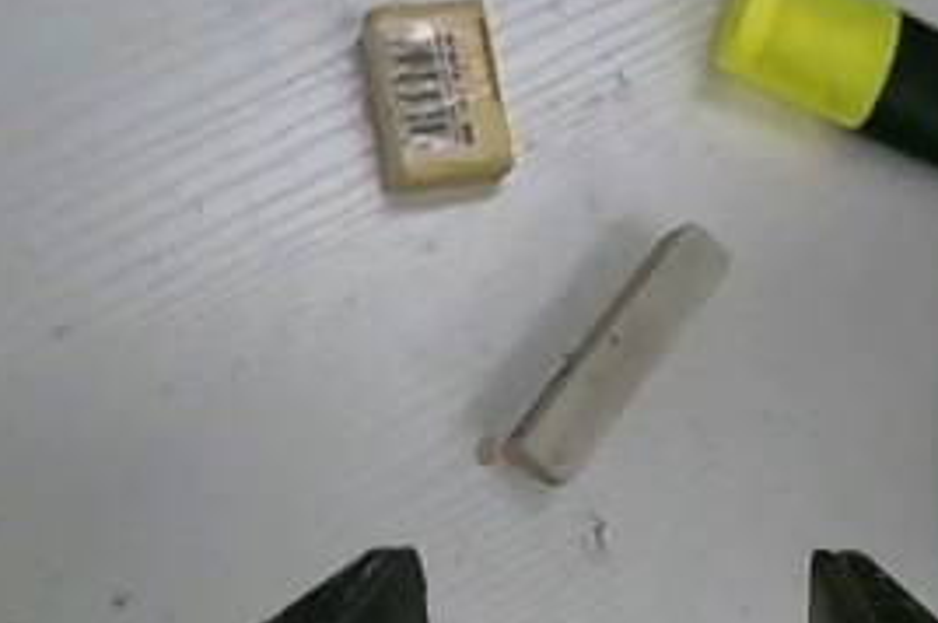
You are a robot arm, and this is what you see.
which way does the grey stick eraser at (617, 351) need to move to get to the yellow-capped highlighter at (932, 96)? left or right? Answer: right
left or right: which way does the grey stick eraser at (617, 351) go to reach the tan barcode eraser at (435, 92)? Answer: left
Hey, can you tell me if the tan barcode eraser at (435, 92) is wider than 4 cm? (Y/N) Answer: N
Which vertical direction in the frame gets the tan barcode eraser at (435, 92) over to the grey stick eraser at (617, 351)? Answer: down
